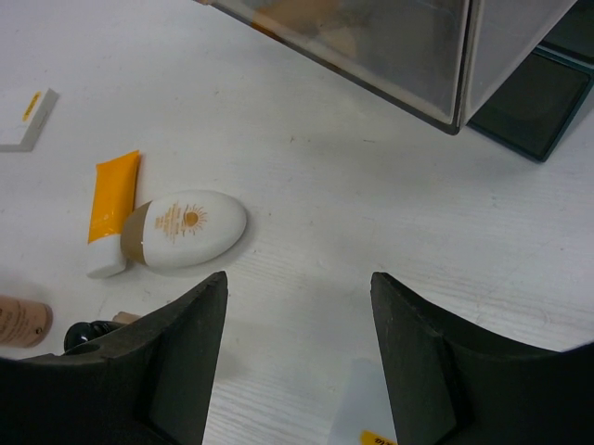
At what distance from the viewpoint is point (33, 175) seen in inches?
14.48

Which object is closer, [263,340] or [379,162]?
[263,340]

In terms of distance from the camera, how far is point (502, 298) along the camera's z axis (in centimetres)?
21.1

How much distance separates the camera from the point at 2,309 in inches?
10.20

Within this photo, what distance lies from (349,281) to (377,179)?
77 mm

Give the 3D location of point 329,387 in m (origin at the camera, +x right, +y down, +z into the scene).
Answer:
(0.017, 0.098, 0.218)

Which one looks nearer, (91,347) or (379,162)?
(91,347)

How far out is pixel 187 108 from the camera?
34.4 cm

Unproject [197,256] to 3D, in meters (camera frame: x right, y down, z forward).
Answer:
(-0.075, 0.022, 0.261)

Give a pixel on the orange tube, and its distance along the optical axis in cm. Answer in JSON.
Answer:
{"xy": [113, 209], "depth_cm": 29.8}

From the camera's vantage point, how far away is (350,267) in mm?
243

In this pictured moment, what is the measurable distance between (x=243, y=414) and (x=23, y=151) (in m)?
0.363

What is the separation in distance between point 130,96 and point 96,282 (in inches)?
7.70

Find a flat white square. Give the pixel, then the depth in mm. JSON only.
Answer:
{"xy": [23, 119], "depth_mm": 389}

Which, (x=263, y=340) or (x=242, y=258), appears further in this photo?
(x=242, y=258)

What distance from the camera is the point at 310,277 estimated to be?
0.248 metres

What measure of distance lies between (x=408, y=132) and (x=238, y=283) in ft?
0.547

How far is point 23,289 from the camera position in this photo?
31.4 cm

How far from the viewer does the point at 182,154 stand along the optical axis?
1.061 ft
